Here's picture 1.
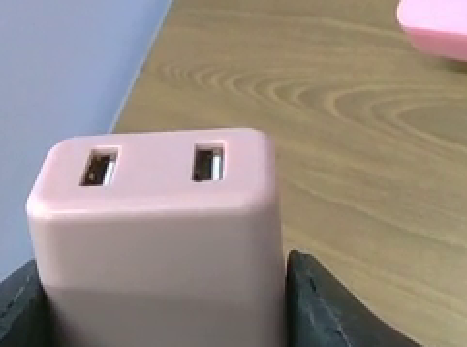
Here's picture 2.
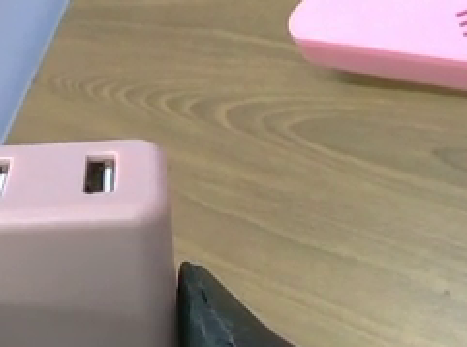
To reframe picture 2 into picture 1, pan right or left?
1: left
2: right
1: left
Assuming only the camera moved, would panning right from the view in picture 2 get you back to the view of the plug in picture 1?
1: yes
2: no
2: no
